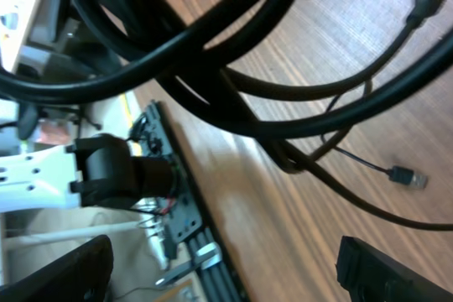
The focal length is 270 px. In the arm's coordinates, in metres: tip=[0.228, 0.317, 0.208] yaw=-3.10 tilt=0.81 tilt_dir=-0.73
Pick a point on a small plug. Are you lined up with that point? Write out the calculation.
Small plug: at (403, 175)
Going straight down, the gripper lands at: (364, 204)
Gap right in the image ≈ 0.034 m
Gap up in the image ≈ 0.028 m
Image right, in the arm's axes = (cos(yaw), sin(yaw)) = (cos(-3.10), sin(-3.10)) = (-0.999, -0.042)
Image up, in the arm's axes = (-sin(yaw), cos(yaw)) = (0.042, -0.999)
Move = gap right × image right + gap up × image up = 0.034 × (-0.999, -0.042) + 0.028 × (0.042, -0.999) = (-0.033, -0.029) m
Goal = tip + move = (0.228, 0.317) + (-0.033, -0.029) = (0.195, 0.288) m
Distance to move = √((-0.033)² + (-0.029)²) = 0.044 m
Lined up (within 0.02 m)? 0.044 ≥ 0.02, so no
